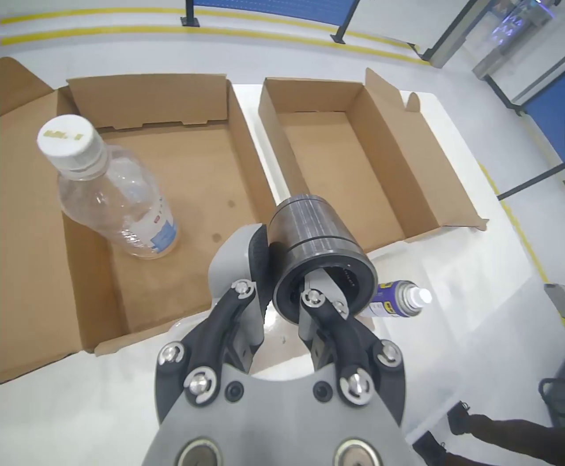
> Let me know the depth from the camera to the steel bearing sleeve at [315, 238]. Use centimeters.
11.2cm.
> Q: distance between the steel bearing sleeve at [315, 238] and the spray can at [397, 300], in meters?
Somewhere around 0.187m.
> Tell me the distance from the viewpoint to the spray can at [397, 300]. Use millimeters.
Its depth is about 240mm.
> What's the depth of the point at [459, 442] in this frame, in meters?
1.004m or so.
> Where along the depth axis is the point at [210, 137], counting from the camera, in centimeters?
34.5cm from the camera.
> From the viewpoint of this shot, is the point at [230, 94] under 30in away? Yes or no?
Yes
